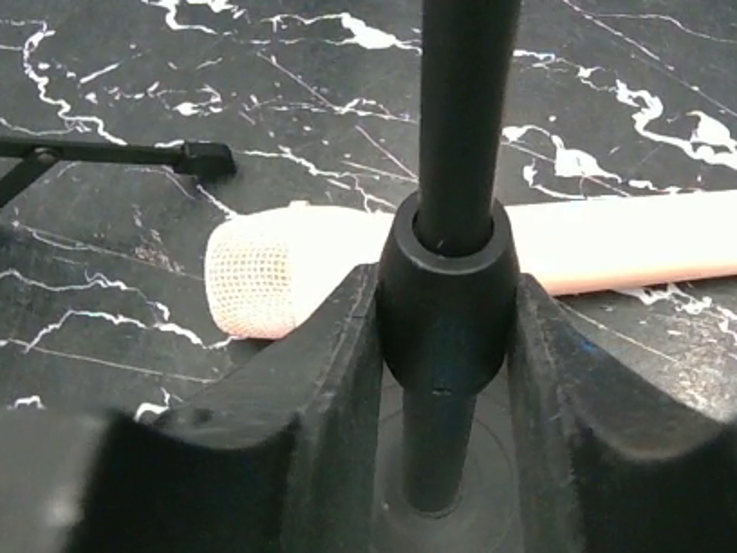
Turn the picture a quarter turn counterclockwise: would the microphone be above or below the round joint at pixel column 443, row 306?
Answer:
below
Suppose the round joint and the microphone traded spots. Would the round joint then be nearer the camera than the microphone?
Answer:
no
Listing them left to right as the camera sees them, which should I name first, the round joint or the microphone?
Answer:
the microphone
